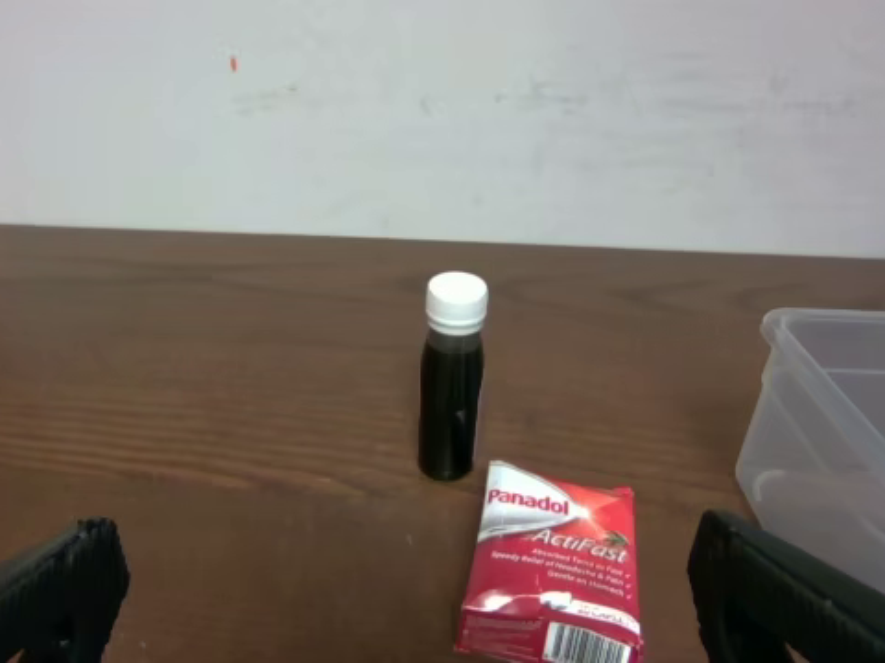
1. Going by the picture, should the container @ <858, 463> be shifted right or left to make it more off-centre?
(A) right
(B) left
A
2. From the camera's view, which way would the red Panadol packet @ <550, 604> have to be slid to move it toward the gripper, left or right?
(A) right
(B) left
B
